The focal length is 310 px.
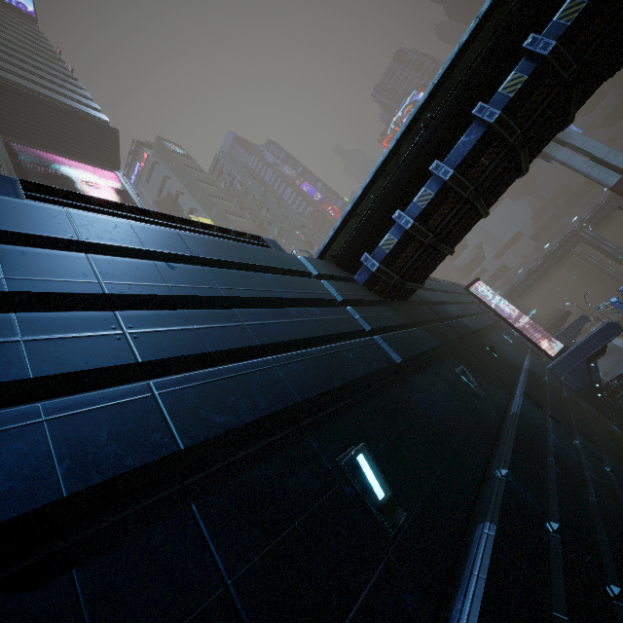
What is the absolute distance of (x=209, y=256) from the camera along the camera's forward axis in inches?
201

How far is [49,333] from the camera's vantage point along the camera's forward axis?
101 inches

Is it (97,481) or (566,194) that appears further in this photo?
(566,194)

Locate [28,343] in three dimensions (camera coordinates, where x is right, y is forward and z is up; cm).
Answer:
(-220, 242, -25)

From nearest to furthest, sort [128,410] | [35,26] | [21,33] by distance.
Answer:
[128,410] < [21,33] < [35,26]

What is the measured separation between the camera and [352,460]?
139 inches

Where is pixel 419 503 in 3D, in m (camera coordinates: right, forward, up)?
(1.32, 3.81, -2.35)

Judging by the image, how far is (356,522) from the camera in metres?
3.12

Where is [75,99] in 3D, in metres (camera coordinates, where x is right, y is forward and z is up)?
(-24.18, 31.91, 21.69)

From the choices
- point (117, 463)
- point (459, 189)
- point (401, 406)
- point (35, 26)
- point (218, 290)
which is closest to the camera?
point (117, 463)

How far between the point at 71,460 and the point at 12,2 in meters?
74.6

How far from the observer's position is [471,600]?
2988 mm

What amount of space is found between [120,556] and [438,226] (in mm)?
8221

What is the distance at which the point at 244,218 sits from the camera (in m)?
61.0

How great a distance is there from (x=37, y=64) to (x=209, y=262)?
46.9 m

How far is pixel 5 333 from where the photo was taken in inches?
93.7

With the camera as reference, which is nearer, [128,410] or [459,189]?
[128,410]

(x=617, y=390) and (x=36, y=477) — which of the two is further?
(x=617, y=390)

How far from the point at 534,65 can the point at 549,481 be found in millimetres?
8226

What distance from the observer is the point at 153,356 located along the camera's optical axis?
2984 millimetres

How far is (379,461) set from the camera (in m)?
3.98

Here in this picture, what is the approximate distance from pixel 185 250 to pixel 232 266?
33.6 inches

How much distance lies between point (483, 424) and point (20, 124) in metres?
38.1
